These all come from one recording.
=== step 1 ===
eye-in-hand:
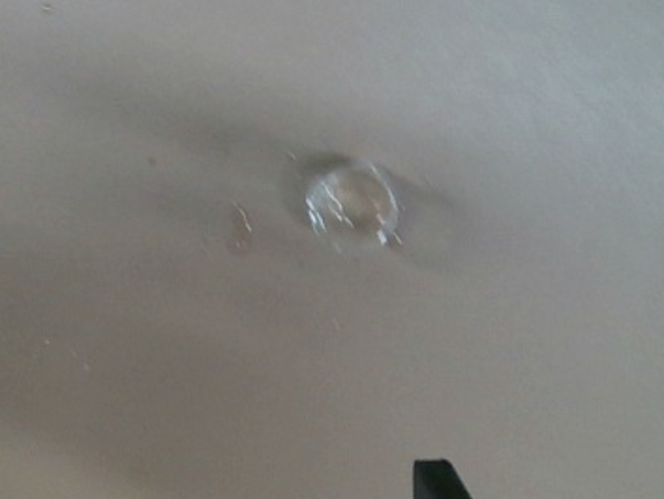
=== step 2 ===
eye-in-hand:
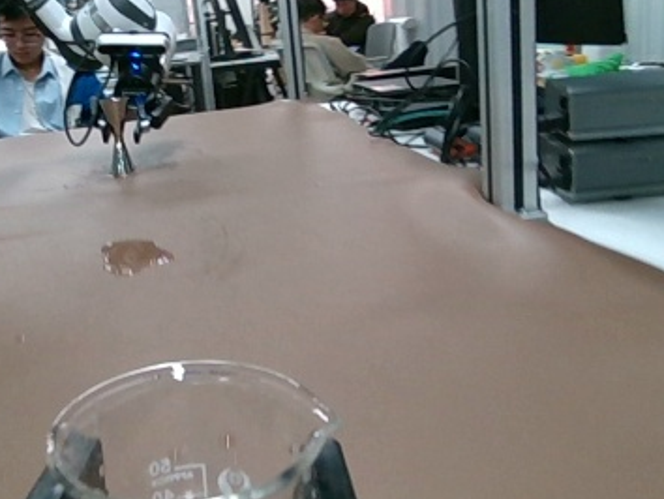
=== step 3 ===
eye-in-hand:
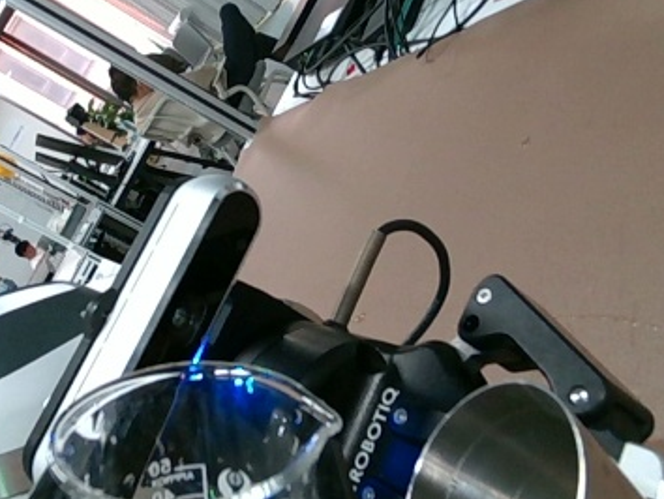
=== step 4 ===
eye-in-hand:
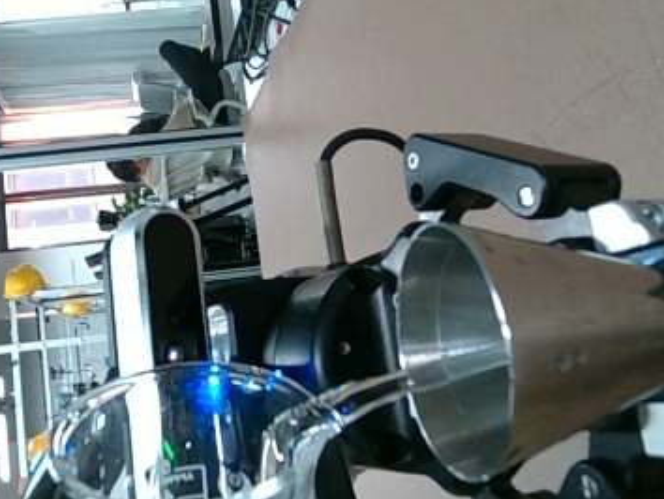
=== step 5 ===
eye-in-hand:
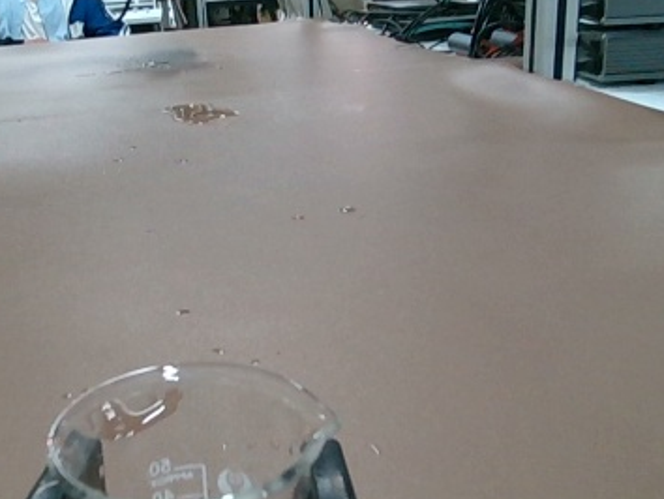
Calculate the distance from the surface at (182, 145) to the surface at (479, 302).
36.9 cm

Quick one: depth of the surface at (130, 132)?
67.8 cm

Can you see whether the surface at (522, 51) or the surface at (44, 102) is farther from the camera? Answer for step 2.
the surface at (44, 102)

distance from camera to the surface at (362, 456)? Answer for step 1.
51.4 cm

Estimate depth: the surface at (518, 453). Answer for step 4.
14.3 cm

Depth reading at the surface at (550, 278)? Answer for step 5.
34.8 cm

